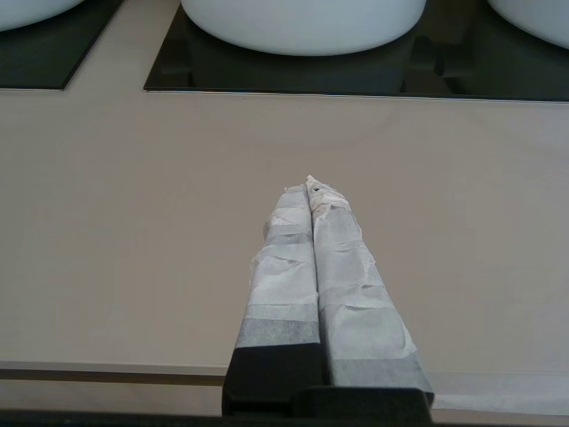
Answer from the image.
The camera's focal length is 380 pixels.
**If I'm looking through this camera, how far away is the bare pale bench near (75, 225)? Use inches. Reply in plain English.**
From the viewpoint of this photo, the bare pale bench near (75, 225) is 10.7 in away.

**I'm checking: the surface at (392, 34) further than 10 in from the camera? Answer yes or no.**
yes

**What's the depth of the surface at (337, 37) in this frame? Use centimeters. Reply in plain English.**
The depth of the surface at (337, 37) is 38.6 cm.

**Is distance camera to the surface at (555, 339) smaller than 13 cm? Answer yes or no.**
no

